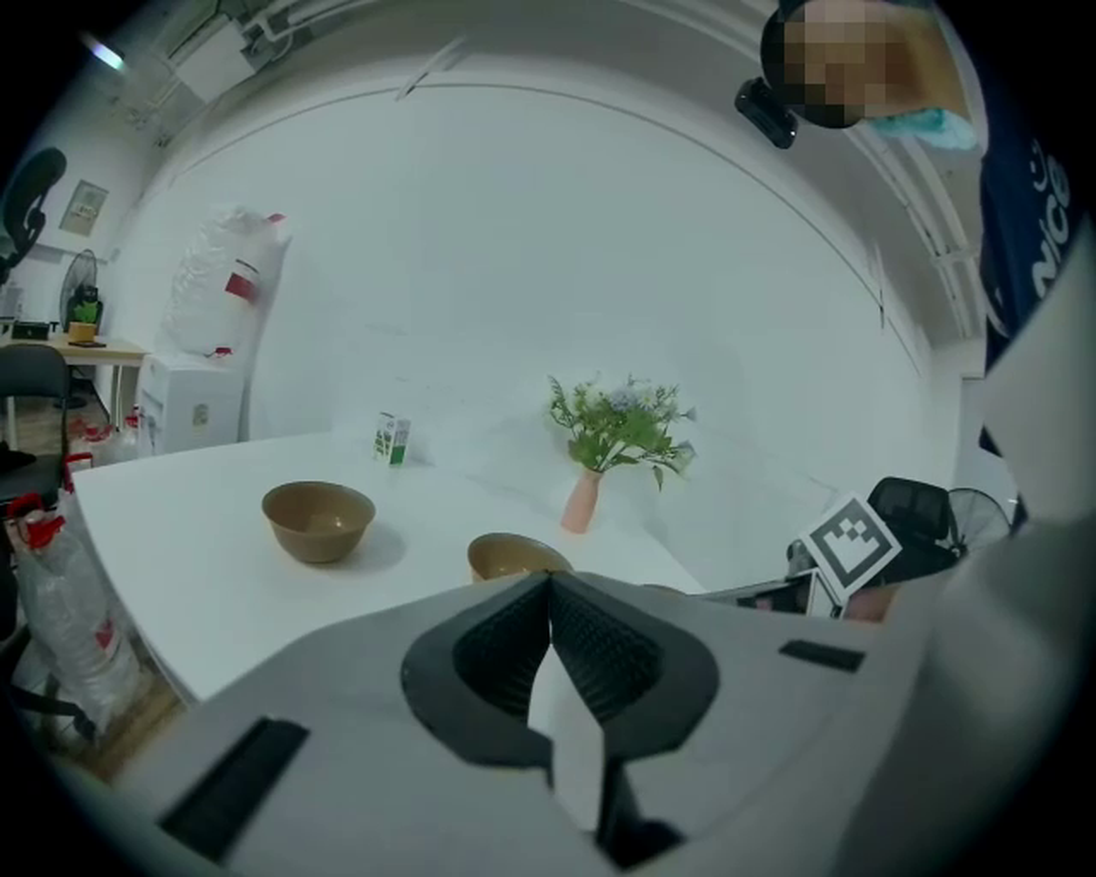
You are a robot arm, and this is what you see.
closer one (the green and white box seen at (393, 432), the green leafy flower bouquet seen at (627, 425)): the green leafy flower bouquet
